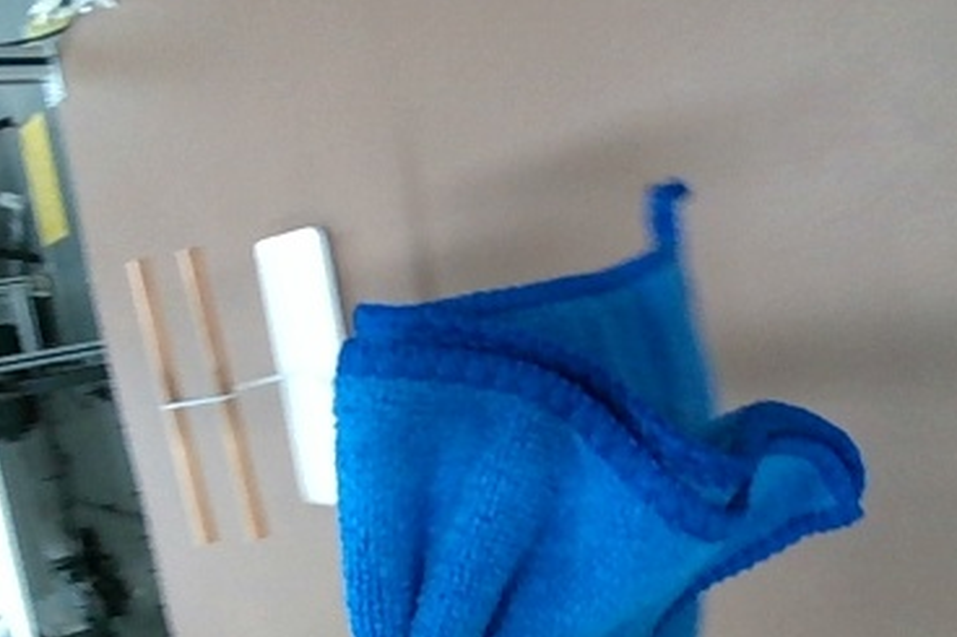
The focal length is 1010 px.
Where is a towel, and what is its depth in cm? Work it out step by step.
Location: (547, 490)
Opposite edges: (339, 477), (784, 546)
Size in the image = sqrt((784 - 339)^2 + (546 - 477)^2) = 450 px
Real size ≈ 6.9 cm
Depth = focal length * real size / size in the image = 1010 * 6.9 / 450 = 15.5 cm
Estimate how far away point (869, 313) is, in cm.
47.0
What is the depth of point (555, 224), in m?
0.626
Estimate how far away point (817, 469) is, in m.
0.156
